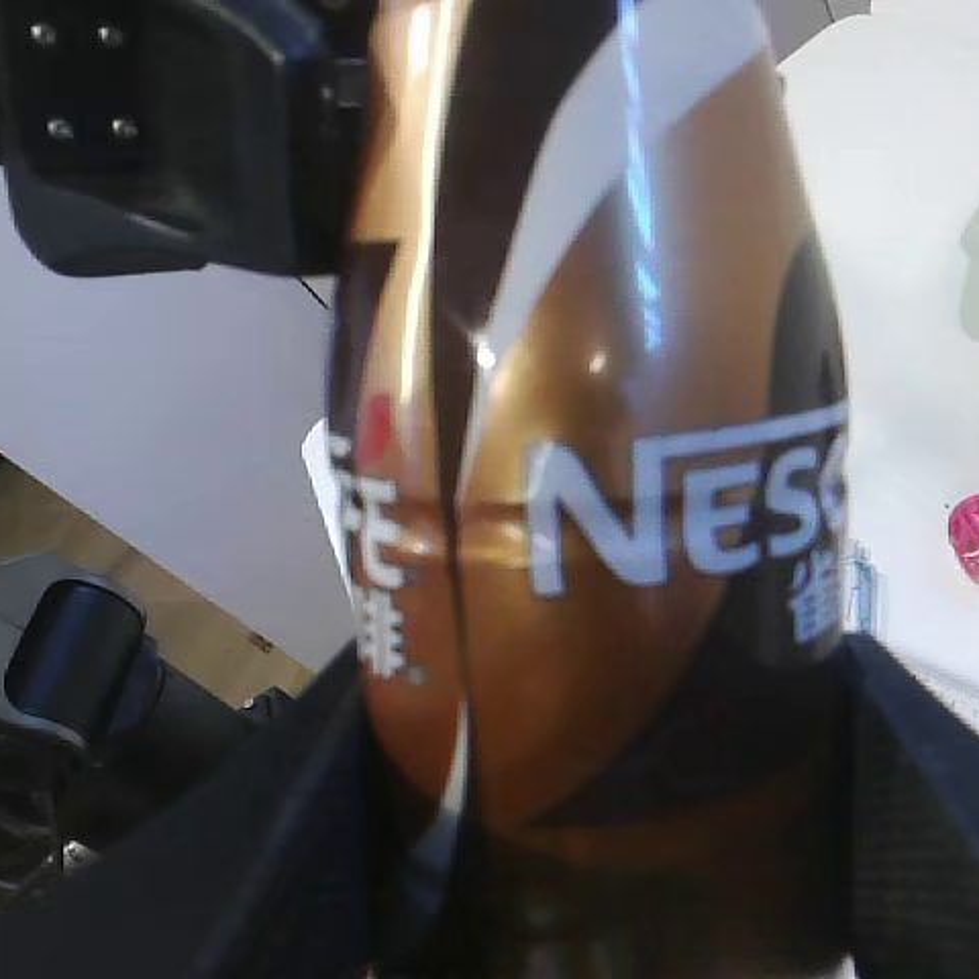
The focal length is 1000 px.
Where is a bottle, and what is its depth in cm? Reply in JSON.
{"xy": [592, 408], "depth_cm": 8.4}
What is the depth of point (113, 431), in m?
1.251
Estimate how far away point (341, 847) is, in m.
0.091
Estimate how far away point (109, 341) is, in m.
1.191
